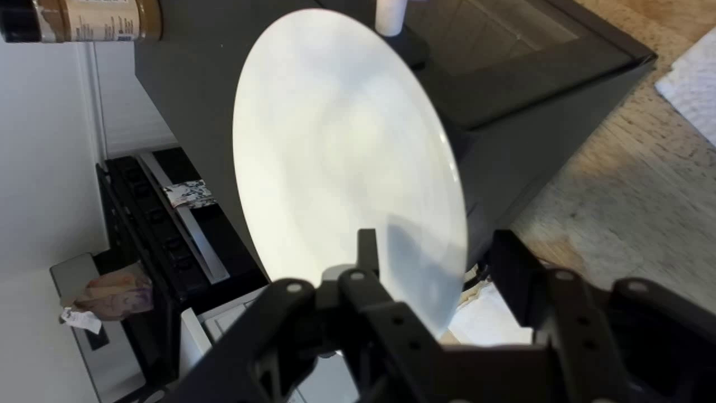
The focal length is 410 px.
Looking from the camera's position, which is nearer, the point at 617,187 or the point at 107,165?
the point at 617,187

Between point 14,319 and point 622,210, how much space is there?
2.26m

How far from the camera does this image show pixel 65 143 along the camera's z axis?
1.53m

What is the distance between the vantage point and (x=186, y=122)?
1.123ft

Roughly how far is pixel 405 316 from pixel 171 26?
31.0 centimetres

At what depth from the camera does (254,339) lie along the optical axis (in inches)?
3.76

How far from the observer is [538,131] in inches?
7.78

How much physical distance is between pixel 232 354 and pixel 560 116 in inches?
7.38

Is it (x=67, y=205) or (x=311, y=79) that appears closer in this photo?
(x=311, y=79)

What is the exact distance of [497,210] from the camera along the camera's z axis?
0.871 ft

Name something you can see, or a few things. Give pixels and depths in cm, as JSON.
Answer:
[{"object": "white plate", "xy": [335, 140], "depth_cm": 17.8}]

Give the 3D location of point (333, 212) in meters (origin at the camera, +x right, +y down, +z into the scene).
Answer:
(-0.013, 0.004, 0.200)

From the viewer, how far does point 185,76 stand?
0.32m

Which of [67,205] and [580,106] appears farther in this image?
[67,205]

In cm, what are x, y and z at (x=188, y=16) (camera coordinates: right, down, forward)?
(-12.0, -13.1, 28.5)

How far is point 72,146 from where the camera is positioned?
1.56 metres

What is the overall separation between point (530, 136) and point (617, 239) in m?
0.17

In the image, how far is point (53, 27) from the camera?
11.07 inches
